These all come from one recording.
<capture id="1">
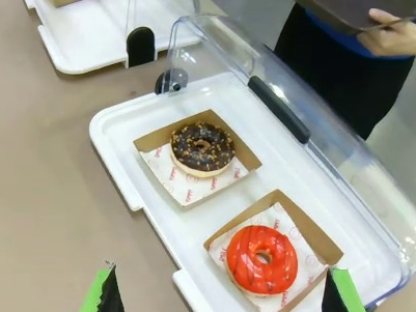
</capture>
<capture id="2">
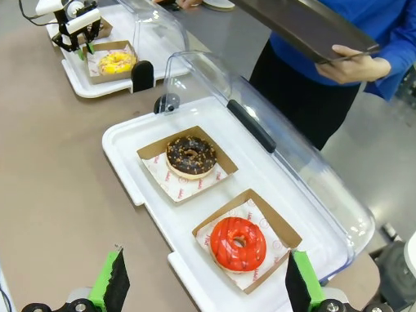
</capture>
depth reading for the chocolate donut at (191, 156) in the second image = 53.9 centimetres
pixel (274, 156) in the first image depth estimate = 58.4 centimetres
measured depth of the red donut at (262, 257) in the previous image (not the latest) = 45.0 centimetres
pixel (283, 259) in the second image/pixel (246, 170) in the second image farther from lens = Pixel (246, 170) in the second image
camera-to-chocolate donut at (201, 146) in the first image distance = 54.2 centimetres
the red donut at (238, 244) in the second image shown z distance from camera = 44.5 centimetres
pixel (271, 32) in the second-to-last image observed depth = 250.1 centimetres
